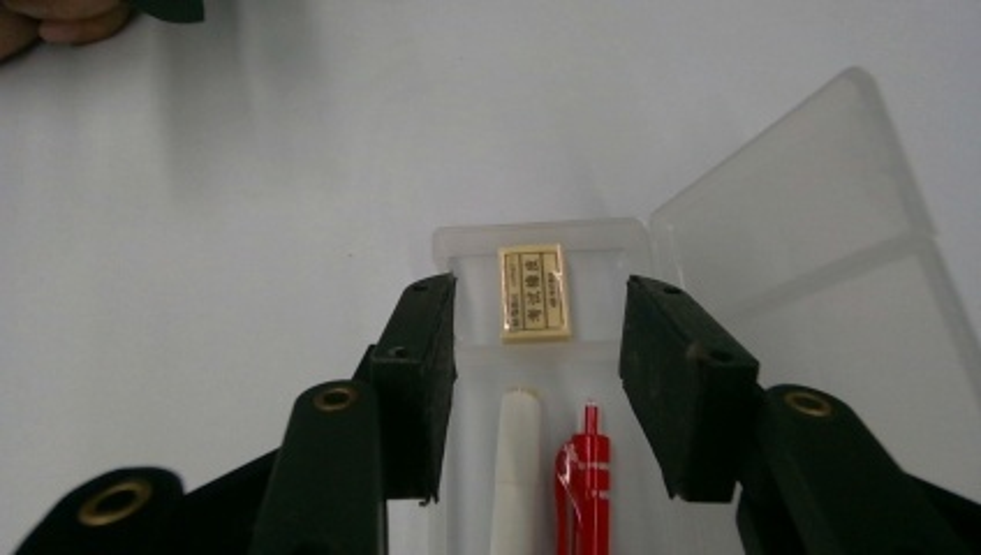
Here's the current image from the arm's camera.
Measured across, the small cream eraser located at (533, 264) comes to 2 centimetres.
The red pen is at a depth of 15 centimetres.
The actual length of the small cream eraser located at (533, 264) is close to 3 centimetres.
